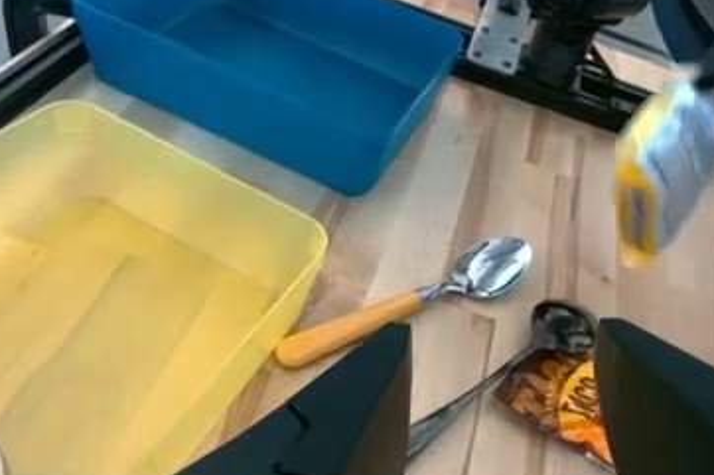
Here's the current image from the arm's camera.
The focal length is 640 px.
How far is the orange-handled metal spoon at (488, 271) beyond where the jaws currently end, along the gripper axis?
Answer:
12 in.
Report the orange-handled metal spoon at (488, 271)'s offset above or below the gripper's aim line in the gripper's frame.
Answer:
5 in down.
